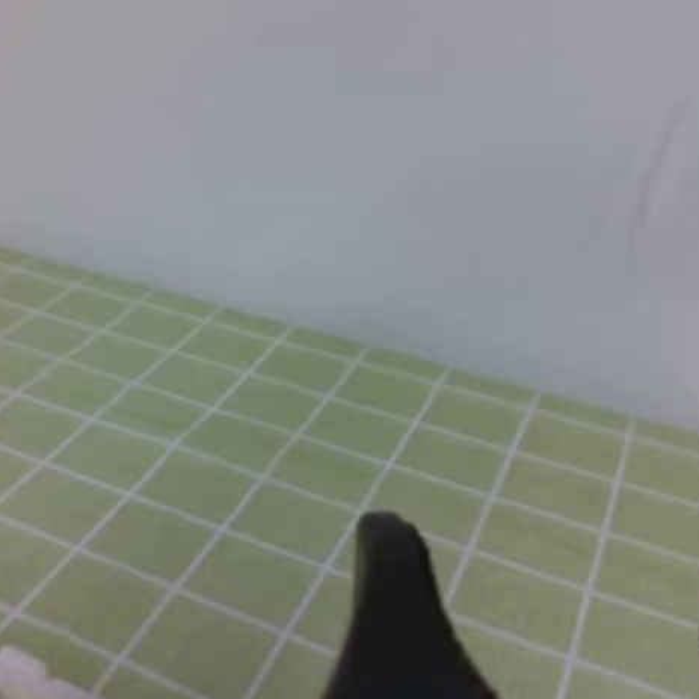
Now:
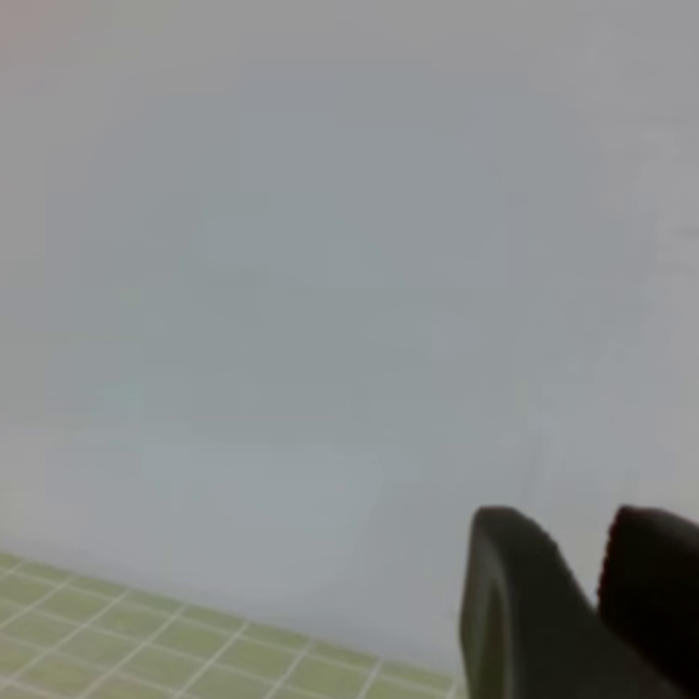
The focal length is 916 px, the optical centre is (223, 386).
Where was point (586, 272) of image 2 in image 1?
out of view
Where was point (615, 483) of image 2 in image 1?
out of view
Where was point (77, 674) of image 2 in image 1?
[96, 385]
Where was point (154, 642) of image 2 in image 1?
[184, 349]
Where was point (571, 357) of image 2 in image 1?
out of view
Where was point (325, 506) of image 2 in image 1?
[391, 186]
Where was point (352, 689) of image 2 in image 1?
[414, 401]
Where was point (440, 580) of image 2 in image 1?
[530, 275]
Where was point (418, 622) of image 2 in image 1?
[498, 325]
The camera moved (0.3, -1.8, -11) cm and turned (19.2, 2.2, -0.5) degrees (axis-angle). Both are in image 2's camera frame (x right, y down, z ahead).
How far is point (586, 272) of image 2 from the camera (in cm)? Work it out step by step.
Same point in image 1: out of view, so can't triangulate
Depth ≈ 51.3 cm
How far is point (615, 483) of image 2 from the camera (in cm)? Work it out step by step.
Same point in image 1: out of view, so can't triangulate
Depth ≈ 53.0 cm
